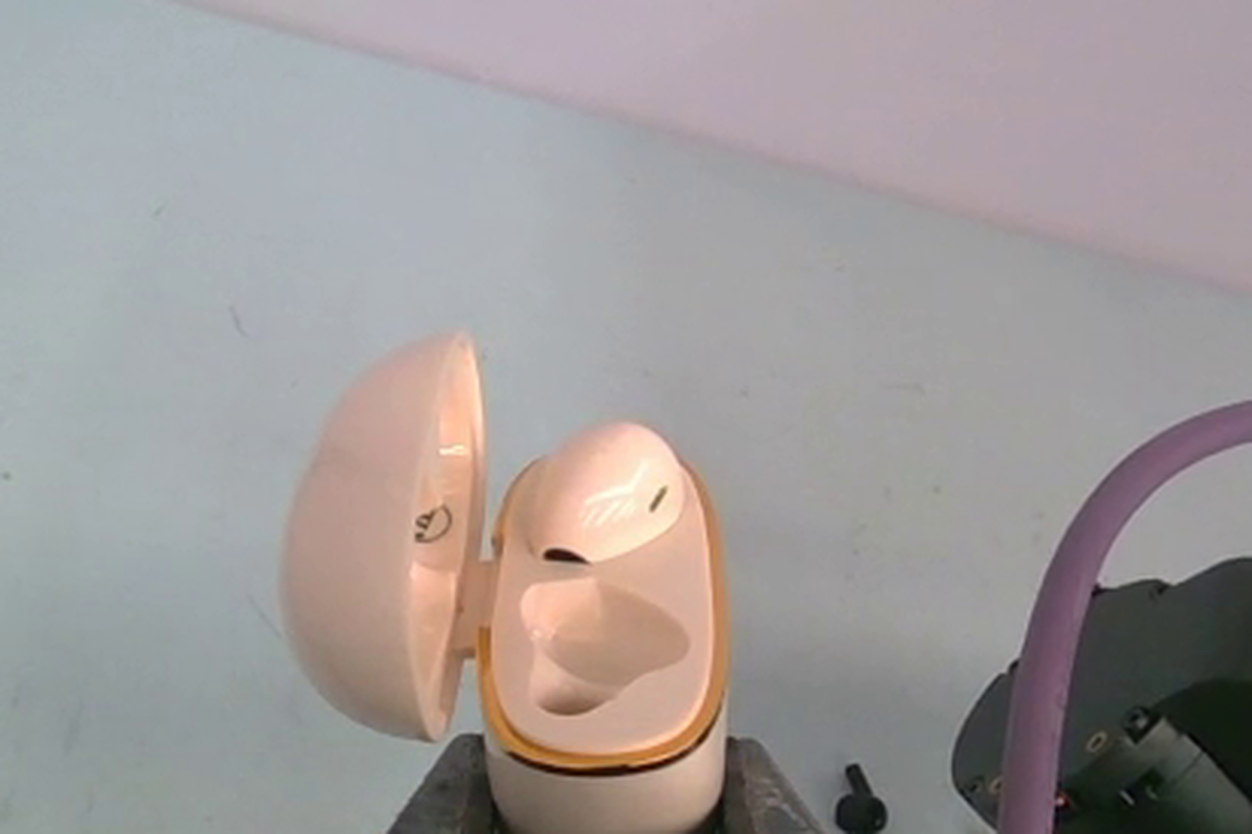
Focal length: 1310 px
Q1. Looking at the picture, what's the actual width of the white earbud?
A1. 0.017 metres

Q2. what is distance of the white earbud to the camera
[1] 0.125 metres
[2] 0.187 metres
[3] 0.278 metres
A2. 1

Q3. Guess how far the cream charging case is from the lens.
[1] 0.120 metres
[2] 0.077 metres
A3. 1

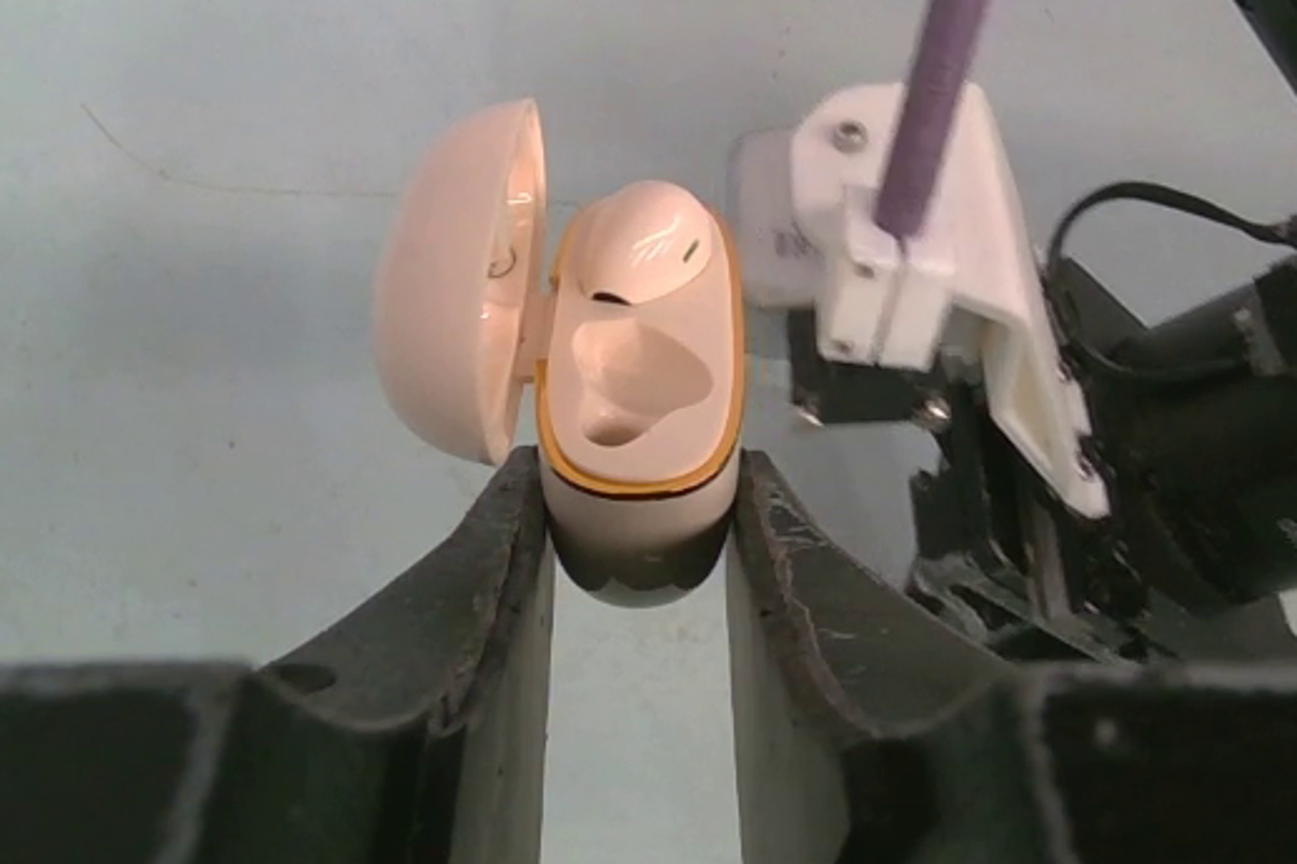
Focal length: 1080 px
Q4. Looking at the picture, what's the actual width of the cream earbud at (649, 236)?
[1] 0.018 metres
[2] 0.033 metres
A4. 1

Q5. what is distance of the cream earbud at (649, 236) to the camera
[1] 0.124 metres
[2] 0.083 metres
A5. 1

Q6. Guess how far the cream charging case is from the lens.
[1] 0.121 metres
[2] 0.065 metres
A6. 1

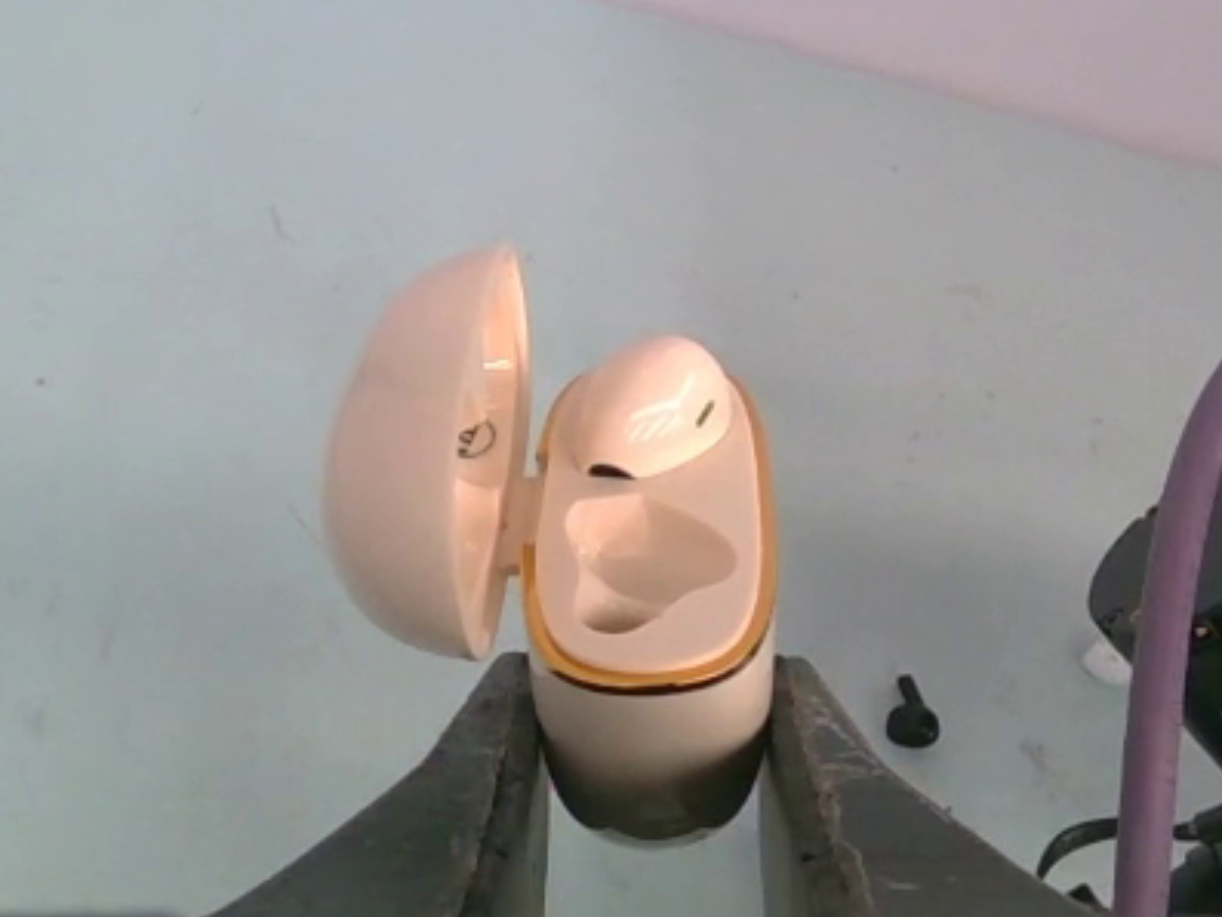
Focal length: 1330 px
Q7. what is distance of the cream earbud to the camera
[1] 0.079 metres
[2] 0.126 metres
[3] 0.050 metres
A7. 2

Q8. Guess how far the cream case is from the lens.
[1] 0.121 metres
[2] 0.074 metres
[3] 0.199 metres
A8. 1

